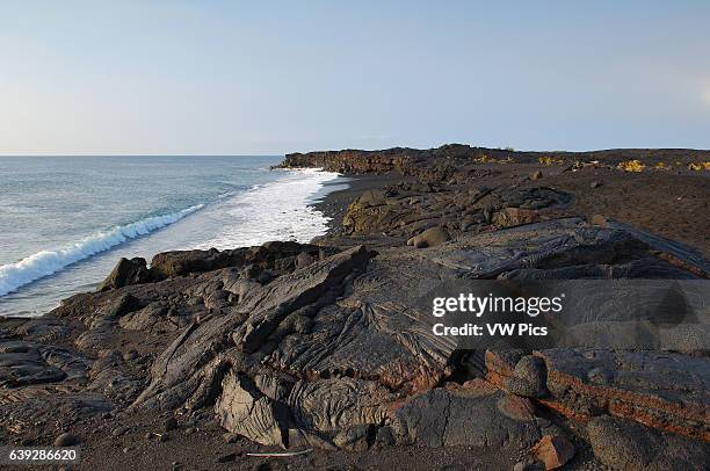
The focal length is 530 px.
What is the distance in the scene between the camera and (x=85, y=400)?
19.4 ft

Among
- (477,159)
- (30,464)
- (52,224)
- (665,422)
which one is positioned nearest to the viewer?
(665,422)

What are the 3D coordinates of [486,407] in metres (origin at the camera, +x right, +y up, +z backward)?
(1.11, -1.46, -4.52)

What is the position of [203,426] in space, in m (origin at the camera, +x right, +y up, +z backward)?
(-1.49, -1.87, -5.25)

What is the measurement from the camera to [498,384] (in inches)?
185

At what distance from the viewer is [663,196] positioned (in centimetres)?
1636

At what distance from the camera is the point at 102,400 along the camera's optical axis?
5.97 metres

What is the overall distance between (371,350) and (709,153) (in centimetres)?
5253

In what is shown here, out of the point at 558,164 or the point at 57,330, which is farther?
the point at 558,164

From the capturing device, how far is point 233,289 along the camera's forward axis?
9016 mm

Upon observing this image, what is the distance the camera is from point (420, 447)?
4477 millimetres

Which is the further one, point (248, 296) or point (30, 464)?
point (248, 296)

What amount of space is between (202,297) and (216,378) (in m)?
3.78

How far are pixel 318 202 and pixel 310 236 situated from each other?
1206 cm

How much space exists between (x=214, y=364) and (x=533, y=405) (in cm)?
330

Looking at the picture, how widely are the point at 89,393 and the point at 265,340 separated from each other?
225 centimetres

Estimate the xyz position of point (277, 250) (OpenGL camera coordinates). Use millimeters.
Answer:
(-1674, -315, -11602)

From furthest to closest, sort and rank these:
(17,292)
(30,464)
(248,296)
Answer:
(17,292)
(248,296)
(30,464)

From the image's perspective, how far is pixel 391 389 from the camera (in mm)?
4953

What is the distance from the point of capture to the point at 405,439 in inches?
179

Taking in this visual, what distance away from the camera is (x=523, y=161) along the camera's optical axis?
131 feet

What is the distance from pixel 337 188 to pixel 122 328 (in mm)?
31807

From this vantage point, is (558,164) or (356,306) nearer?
(356,306)
